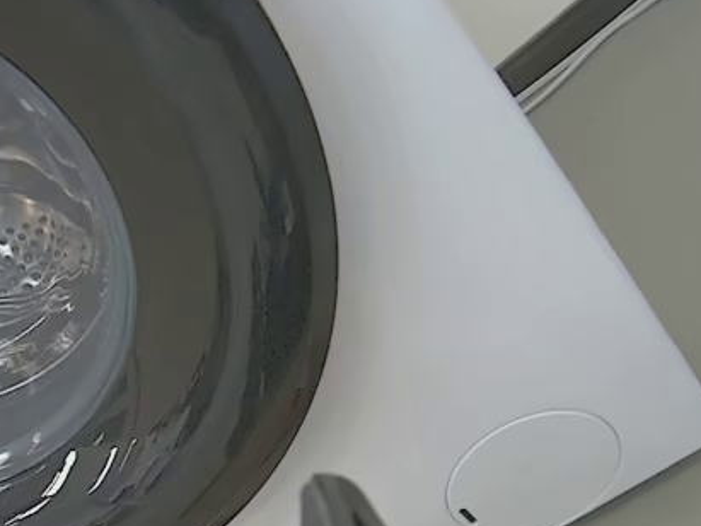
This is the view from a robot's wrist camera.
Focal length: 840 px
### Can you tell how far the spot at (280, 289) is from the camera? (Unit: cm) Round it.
41 cm

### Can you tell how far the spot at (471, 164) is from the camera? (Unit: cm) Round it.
43 cm

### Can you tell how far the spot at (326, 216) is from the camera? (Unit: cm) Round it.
40 cm

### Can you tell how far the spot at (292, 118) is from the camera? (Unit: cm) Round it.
37 cm

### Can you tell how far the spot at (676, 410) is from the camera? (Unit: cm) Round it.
55 cm

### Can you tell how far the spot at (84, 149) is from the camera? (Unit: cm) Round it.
40 cm

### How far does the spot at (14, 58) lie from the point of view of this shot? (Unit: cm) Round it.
34 cm

